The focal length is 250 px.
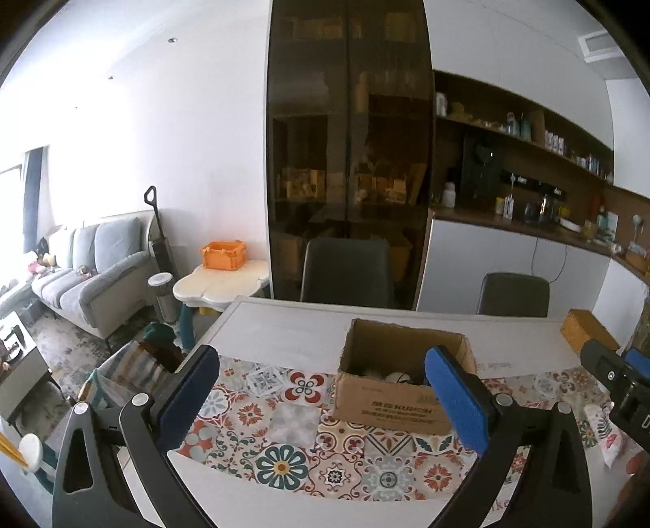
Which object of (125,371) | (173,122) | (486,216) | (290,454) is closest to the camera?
(290,454)

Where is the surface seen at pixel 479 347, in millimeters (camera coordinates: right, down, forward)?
(458, 206, 602)

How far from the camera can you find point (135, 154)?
5.281 ft

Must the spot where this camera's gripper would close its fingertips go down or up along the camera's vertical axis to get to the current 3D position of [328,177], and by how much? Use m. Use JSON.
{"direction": "up", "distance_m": 0.549}

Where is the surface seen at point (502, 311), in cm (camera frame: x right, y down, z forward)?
(65.9, 12.9, 73.6)

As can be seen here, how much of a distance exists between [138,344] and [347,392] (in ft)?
1.73

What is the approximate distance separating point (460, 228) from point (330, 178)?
704mm

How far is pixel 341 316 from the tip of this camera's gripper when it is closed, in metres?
0.64

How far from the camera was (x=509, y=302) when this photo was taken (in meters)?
0.73

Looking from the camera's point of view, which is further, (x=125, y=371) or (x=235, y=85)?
(x=235, y=85)

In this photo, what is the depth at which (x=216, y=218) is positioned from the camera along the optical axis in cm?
174.2

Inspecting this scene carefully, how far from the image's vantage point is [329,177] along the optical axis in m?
1.23

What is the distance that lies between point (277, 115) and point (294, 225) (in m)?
0.62

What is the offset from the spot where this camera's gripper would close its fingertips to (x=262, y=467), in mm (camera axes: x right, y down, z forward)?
(-104, 296, 199)

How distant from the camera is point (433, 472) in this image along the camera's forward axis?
1.000 ft

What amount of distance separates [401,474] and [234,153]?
1.87 meters

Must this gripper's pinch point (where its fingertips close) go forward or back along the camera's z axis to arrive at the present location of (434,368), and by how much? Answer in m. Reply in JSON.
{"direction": "back", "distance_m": 0.030}

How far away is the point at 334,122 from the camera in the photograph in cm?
107.3

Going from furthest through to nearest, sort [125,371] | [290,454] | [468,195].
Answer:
[468,195]
[125,371]
[290,454]

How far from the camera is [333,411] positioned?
1.486 feet

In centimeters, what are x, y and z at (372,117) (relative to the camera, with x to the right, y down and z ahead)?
(24.7, -78.4, 104.2)

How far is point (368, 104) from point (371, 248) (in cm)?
72.9

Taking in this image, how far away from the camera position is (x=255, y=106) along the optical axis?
1370 millimetres

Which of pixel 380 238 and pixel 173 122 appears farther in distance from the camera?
pixel 173 122

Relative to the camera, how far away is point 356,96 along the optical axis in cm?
98.7

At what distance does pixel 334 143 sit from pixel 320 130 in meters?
0.10
